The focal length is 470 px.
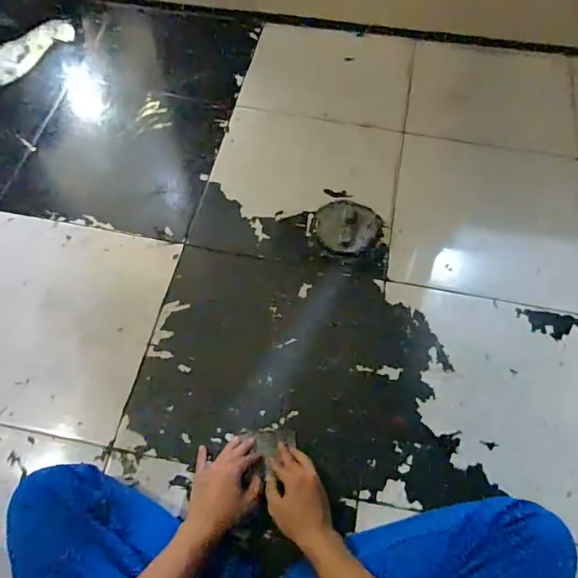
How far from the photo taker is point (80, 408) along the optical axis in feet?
2.65

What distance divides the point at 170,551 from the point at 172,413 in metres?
0.27

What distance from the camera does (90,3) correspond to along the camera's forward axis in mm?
1328

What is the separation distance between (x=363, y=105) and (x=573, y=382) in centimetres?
82.1

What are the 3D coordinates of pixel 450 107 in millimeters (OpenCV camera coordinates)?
(382, -427, 1116)

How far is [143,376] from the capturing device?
82.7 centimetres

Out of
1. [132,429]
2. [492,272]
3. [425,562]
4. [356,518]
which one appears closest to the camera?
[425,562]

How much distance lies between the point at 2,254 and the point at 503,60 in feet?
3.75

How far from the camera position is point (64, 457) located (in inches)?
29.71

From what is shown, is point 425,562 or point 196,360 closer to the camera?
point 425,562

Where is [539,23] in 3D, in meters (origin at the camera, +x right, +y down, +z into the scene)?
(0.520, -0.550, 0.985)

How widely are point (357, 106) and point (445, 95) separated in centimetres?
22.2

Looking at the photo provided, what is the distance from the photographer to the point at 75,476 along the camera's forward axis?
0.63 meters

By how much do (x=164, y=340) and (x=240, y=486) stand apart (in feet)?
1.02

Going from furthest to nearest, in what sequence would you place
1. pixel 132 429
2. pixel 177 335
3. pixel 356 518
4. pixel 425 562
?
pixel 177 335 > pixel 132 429 > pixel 356 518 > pixel 425 562

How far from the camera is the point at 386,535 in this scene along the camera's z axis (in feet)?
1.97

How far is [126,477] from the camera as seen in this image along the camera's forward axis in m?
0.74

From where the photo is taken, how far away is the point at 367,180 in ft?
3.40

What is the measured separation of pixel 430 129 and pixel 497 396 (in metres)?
0.67

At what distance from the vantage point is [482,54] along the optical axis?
1072 millimetres

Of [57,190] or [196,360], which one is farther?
[57,190]

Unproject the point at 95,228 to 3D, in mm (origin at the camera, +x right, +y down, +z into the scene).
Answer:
(-401, -124, 978)

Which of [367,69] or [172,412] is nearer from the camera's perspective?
[172,412]
